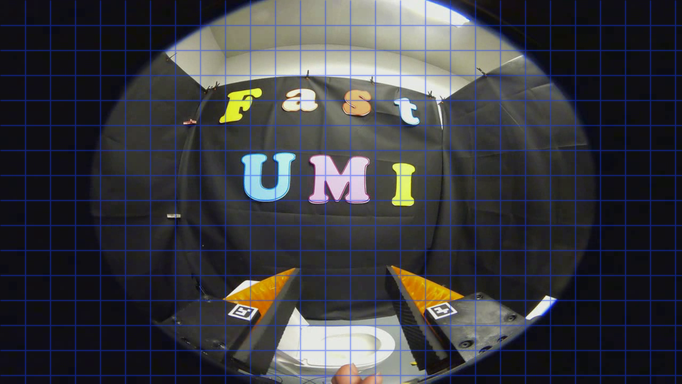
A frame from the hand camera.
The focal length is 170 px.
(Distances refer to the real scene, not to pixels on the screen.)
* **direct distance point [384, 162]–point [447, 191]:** 51.5 cm
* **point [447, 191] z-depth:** 108.0 cm
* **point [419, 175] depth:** 109.9 cm
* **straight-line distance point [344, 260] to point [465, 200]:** 88.4 cm
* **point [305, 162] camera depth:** 96.0 cm
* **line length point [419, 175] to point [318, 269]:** 94.6 cm
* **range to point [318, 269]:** 95.3 cm
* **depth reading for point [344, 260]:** 98.5 cm
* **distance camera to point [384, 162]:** 105.5 cm
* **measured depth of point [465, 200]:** 93.6 cm
